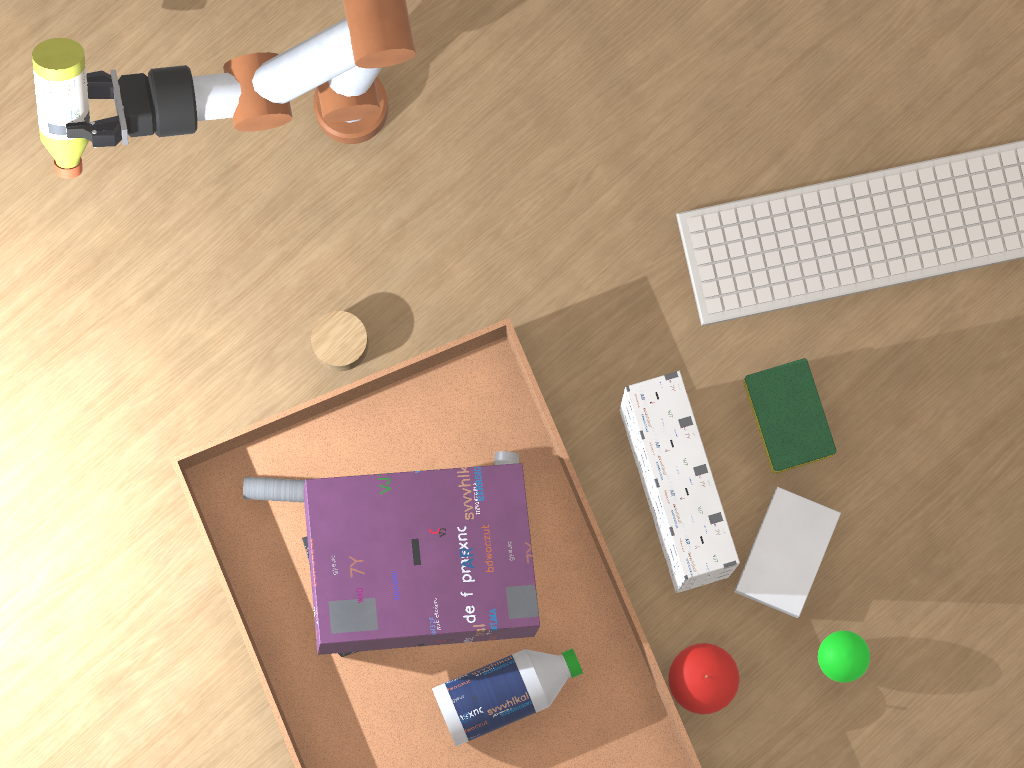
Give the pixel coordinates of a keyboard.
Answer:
(856, 233)

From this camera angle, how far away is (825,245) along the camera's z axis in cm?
324.0

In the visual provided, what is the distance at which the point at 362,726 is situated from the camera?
10.403 ft

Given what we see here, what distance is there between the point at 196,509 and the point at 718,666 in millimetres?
589

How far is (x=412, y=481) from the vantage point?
3.10 metres

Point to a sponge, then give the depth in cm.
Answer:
[789,416], 319.7 cm

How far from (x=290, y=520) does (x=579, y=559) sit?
12.71 inches

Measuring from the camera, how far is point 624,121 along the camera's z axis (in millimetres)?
3280

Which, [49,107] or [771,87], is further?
[771,87]

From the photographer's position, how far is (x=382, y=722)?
3171 mm

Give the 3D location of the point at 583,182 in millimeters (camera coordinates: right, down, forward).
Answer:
(81, -227, 3269)

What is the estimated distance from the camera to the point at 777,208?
324.6 centimetres

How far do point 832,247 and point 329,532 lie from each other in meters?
0.66

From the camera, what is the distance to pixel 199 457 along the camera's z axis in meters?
3.18

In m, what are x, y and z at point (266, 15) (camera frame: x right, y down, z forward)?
(-0.280, -0.420, 3.300)

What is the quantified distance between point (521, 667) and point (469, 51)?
2.323 feet

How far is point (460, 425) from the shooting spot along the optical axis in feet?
10.57
